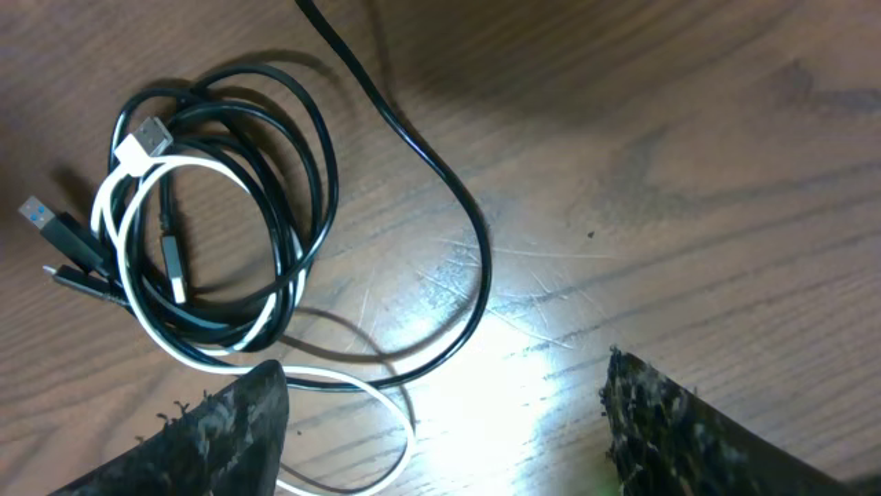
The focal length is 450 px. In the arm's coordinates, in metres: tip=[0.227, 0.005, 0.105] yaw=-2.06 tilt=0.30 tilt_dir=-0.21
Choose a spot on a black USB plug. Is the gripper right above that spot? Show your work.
Black USB plug: at (62, 232)
Going straight down, the gripper lands at: (458, 285)
Offset right in the picture ≈ -0.179 m
Offset up in the picture ≈ 0.025 m
Picture right, in the arm's axes = (cos(yaw), sin(yaw)) = (cos(-2.06), sin(-2.06)) = (-0.470, -0.883)
Picture up, in the arm's axes = (-sin(yaw), cos(yaw)) = (0.883, -0.470)
Move = offset right * picture right + offset up * picture up = -0.179 * (-0.470, -0.883) + 0.025 * (0.883, -0.470) = (0.106, 0.146) m
Goal = tip + move = (0.227, 0.005) + (0.106, 0.146) = (0.333, 0.151) m
Length of the move = sqrt(0.106^2 + 0.146^2) = 0.180 m
Lined up (within 0.02 m)? 0.180 >= 0.02, so no
